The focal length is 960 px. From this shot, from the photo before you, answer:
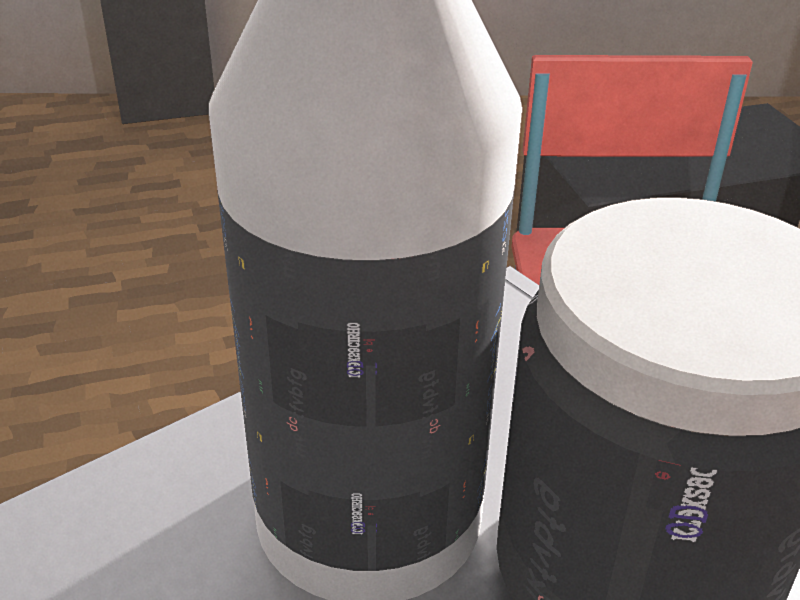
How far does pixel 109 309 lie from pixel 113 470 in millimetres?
2370

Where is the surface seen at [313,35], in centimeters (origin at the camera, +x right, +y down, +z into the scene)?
(-1.6, -5.0, 18.2)

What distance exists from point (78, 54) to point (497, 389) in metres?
3.56

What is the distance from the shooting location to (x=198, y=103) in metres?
3.47

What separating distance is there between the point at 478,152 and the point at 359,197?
0.085 ft

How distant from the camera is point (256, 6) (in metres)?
0.20

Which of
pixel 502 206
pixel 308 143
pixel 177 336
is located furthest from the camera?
pixel 177 336

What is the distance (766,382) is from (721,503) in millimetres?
30

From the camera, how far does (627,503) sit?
0.21m

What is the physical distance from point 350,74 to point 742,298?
0.10 meters

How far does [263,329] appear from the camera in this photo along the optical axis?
8.58 inches

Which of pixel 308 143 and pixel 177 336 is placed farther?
pixel 177 336

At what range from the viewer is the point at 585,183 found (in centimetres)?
246.3

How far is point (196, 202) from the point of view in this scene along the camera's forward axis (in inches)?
118.78

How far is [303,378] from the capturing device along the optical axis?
0.22 meters

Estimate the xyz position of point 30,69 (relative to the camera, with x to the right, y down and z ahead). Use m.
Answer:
(-1.375, -0.858, 3.579)

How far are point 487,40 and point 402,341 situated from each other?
66 millimetres

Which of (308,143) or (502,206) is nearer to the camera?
(308,143)

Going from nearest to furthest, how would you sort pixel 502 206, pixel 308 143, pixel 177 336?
pixel 308 143, pixel 502 206, pixel 177 336

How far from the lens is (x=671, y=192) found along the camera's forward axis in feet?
7.98

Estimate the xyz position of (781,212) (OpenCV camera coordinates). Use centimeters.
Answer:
(102.4, -23.5, 258.1)

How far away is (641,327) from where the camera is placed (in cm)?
20.0
